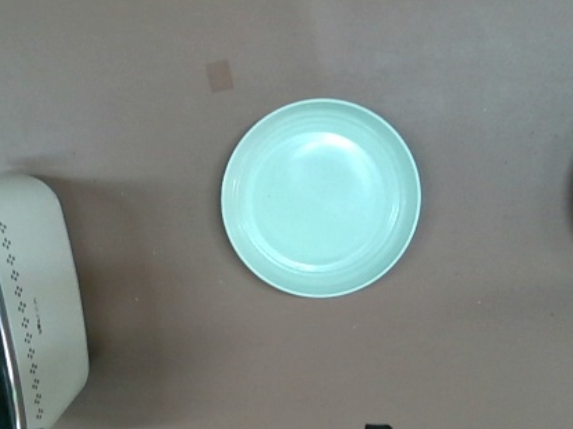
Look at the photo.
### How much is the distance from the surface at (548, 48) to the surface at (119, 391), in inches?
22.7in.

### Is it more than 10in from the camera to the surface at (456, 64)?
Yes.

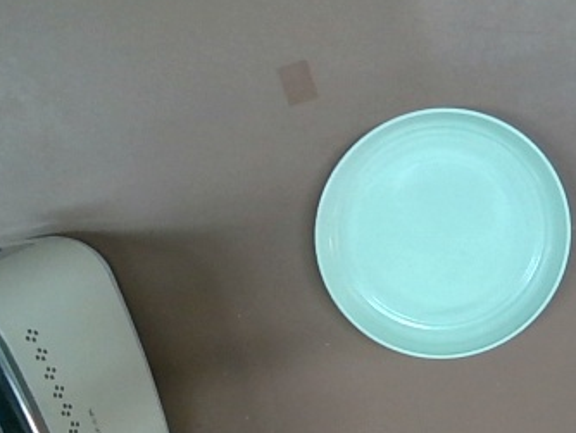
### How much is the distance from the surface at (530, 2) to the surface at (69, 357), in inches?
16.3in.

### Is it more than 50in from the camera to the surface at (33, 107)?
No.

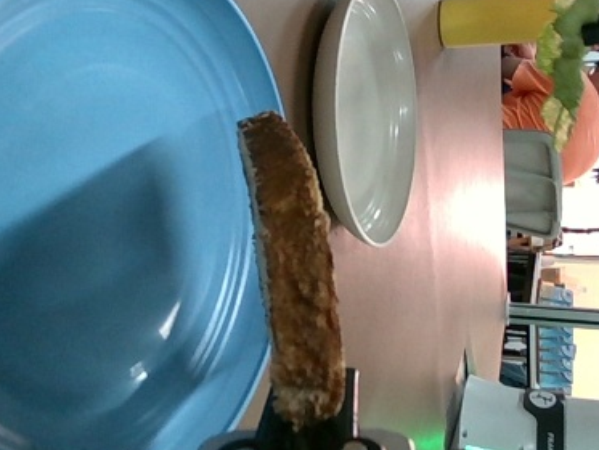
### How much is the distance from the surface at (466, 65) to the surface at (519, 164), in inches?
42.3in.

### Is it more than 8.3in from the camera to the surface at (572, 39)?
Yes.

